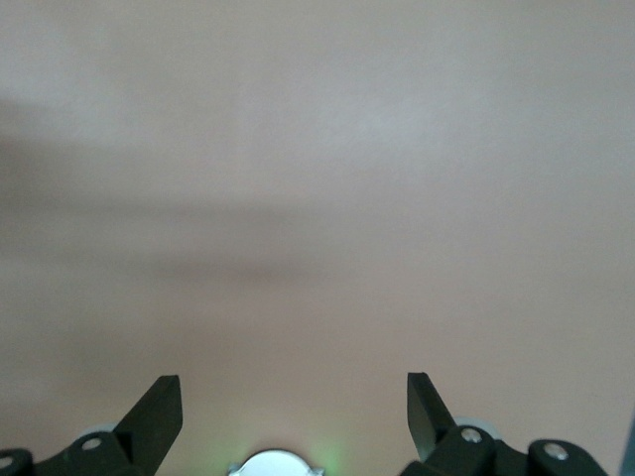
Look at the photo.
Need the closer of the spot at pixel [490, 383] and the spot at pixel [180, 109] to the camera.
spot at pixel [180, 109]
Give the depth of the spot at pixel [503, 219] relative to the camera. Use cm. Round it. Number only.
65
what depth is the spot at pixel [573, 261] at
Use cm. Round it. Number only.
66
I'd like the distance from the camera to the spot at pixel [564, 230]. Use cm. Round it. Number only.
65
